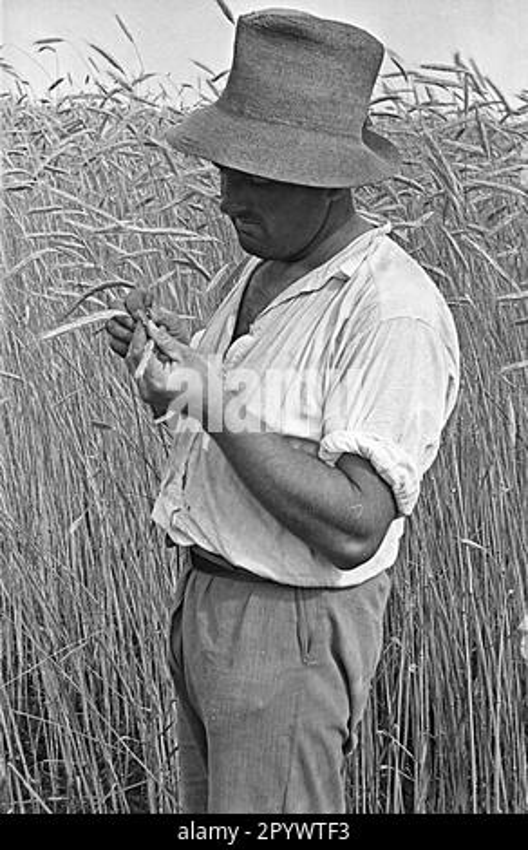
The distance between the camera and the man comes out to 281 cm.
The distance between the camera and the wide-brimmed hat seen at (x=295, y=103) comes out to 284 cm.
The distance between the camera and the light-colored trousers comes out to 286 cm.
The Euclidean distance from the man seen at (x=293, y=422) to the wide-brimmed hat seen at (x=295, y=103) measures 43 cm.
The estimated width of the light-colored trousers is 32 cm.
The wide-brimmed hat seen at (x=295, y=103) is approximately 27 cm in width.
